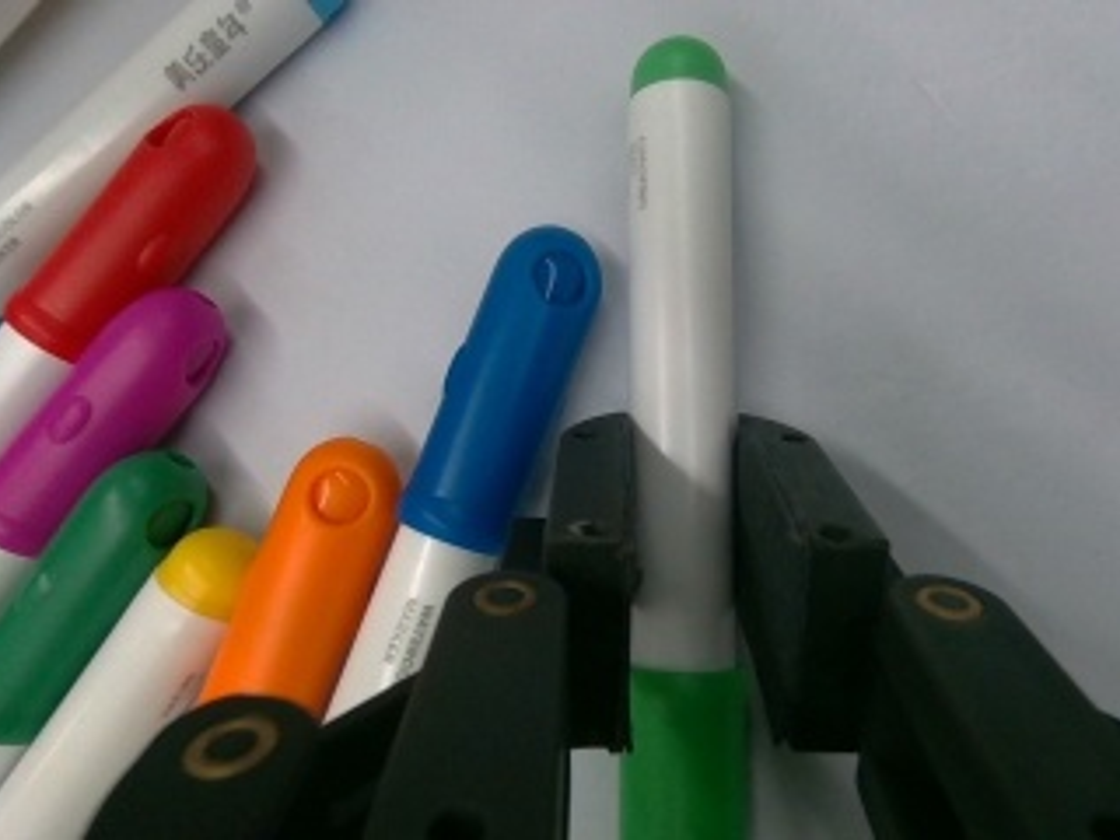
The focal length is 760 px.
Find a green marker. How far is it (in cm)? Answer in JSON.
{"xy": [684, 768], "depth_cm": 8.2}
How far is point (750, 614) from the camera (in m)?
0.08
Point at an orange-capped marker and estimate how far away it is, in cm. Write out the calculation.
Location: (323, 547)
Endpoints: (252, 562), (366, 606)
Size in the image = √((366 - 252)² + (606 - 562)²) = 122 px
Real size ≈ 1.8 cm
Distance = focal length · real size / size in the image = 760 · 1.8 / 122 = 11.2 cm
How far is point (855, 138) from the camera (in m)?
0.12
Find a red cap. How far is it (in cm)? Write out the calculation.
Location: (166, 204)
Endpoints: (46, 349), (236, 116)
Size in the image = √((236 - 46)² + (349 - 116)²) = 301 px
Real size ≈ 4.8 cm
Distance = focal length · real size / size in the image = 760 · 4.8 / 301 = 12.1 cm
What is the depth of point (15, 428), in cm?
12.2
